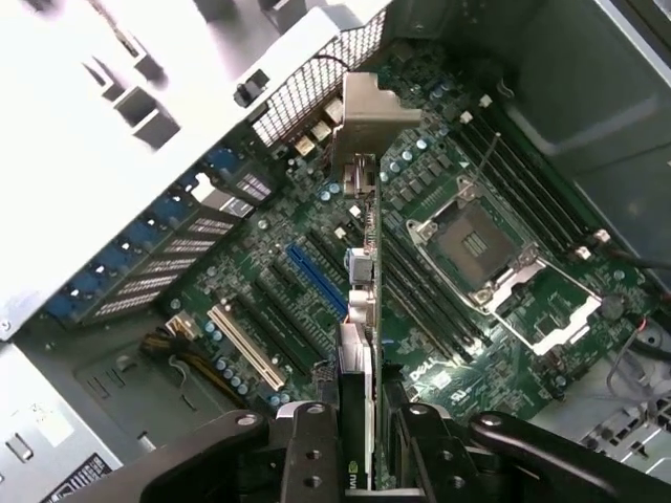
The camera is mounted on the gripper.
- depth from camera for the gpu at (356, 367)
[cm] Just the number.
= 14.2
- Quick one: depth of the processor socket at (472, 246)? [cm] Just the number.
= 34.3
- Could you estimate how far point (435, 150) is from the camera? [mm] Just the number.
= 343
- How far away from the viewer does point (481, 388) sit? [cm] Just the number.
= 34.5
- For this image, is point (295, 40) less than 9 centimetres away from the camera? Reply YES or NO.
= NO
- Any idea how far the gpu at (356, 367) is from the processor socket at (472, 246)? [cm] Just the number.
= 23.2
